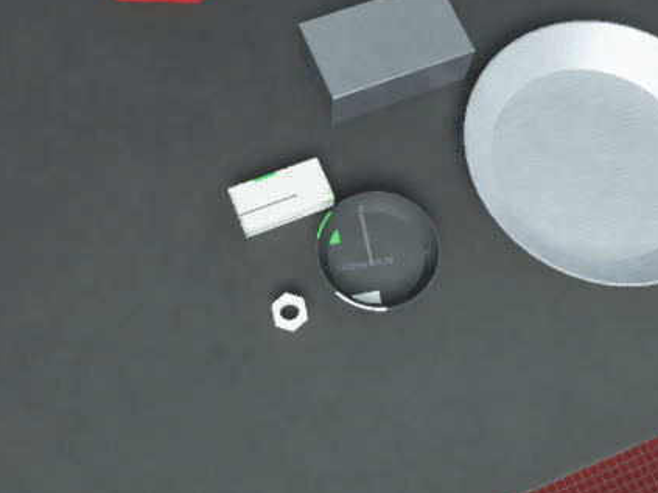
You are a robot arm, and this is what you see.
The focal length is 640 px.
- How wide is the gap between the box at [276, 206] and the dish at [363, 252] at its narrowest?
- 0.3 inches.
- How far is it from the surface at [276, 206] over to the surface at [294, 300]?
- 2.4 inches.
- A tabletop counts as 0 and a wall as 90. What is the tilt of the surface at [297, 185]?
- 0 degrees.
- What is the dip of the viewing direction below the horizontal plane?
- 71 degrees.
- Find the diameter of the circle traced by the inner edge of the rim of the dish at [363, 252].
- 2.9 inches.
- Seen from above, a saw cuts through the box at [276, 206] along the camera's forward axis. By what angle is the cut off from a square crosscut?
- 22 degrees.
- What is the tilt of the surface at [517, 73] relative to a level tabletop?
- 46 degrees.
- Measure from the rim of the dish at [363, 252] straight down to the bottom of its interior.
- 0.6 inches.
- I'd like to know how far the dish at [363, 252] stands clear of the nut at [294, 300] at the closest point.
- 0.7 inches.
